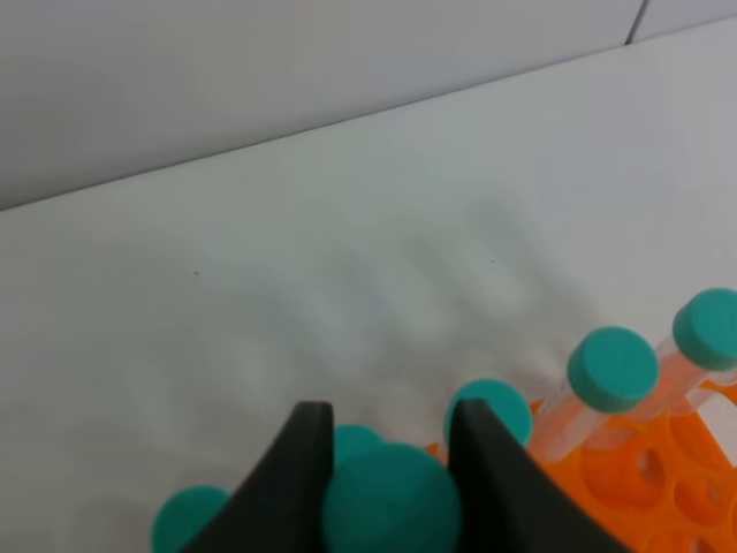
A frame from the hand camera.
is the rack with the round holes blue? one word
Orange

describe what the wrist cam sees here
A dark two-fingered gripper is at the bottom of the view with a teal-capped tube between or just below its fingers. More capped tubes stand around it, some of them in an orange rack at the lower right. The surface behind is plain and pale, with a dark seam running across it.

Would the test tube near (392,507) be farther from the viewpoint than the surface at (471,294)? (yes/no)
No.

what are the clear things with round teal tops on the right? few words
capped plastic tubes

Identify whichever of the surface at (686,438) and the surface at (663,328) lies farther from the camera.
The surface at (663,328).

